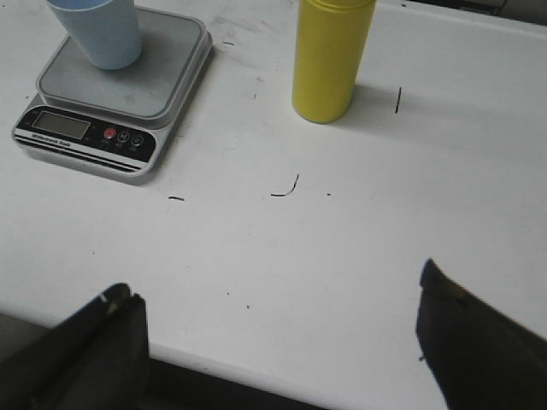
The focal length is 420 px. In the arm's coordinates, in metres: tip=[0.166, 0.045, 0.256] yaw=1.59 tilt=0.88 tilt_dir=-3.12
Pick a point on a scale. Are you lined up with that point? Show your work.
Scale: pixel (94, 120)
Where the gripper would land, going straight down: (283, 392)
Error right in the image ≈ -0.180 m
Error up in the image ≈ 0.247 m
Image right, in the arm's axes = (cos(yaw), sin(yaw)) = (cos(1.59), sin(1.59)) = (-0.019, 1.000)
Image up, in the arm's axes = (-sin(yaw), cos(yaw)) = (-1.000, -0.019)
Move = error right × image right + error up × image up = -0.180 × (-0.019, 1.000) + 0.247 × (-1.000, -0.019) = (-0.244, -0.185) m
New position = tip + move = (0.166, 0.045) + (-0.244, -0.185) = (-0.078, -0.140) m
Length of the move = √((-0.244)² + (-0.185)²) = 0.306 m
Lined up (within 0.02 m)? 0.306 ≥ 0.02, so no
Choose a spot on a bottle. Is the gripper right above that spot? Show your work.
Bottle: pixel (333, 26)
Where the gripper would land, going straight down: (283, 392)
Error right in the image ≈ 0.048 m
Error up in the image ≈ 0.249 m
Image right, in the arm's axes = (cos(yaw), sin(yaw)) = (cos(1.59), sin(1.59)) = (-0.019, 1.000)
Image up, in the arm's axes = (-sin(yaw), cos(yaw)) = (-1.000, -0.019)
Move = error right × image right + error up × image up = 0.048 × (-0.019, 1.000) + 0.249 × (-1.000, -0.019) = (-0.250, 0.043) m
New position = tip + move = (0.166, 0.045) + (-0.250, 0.043) = (-0.084, 0.088) m
Length of the move = √((-0.250)² + 0.043²) = 0.254 m
Lined up (within 0.02 m)? 0.254 ≥ 0.02, so no
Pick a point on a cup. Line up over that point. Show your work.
Cup: pixel (103, 26)
Where the gripper would land, going straight down: (283, 392)
Error right in the image ≈ -0.149 m
Error up in the image ≈ 0.286 m
Image right, in the arm's axes = (cos(yaw), sin(yaw)) = (cos(1.59), sin(1.59)) = (-0.019, 1.000)
Image up, in the arm's axes = (-sin(yaw), cos(yaw)) = (-1.000, -0.019)
Move = error right × image right + error up × image up = -0.149 × (-0.019, 1.000) + 0.286 × (-1.000, -0.019) = (-0.283, -0.154) m
New position = tip + move = (0.166, 0.045) + (-0.283, -0.154) = (-0.117, -0.109) m
Length of the move = √((-0.283)² + (-0.154)²) = 0.322 m
Lined up before moving (within 0.02 m)? 0.322 ≥ 0.02, so no
